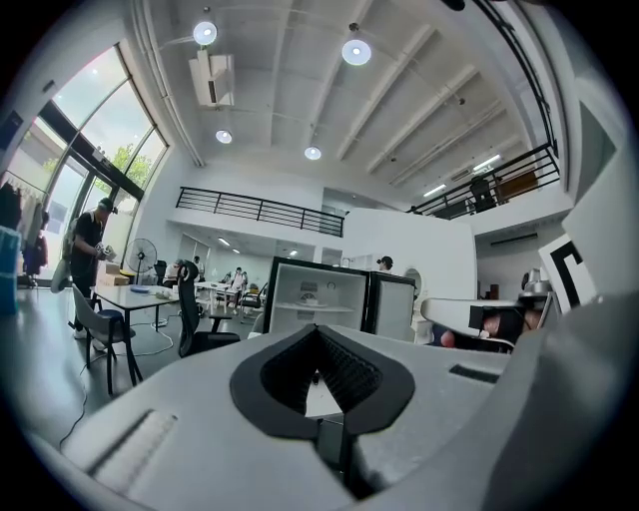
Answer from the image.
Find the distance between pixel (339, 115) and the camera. 3.49 metres
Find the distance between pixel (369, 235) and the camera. 3.63 metres
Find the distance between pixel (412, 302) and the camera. 0.75 metres
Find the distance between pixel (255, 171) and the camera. 4.54 metres
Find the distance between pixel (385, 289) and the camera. 0.61 metres
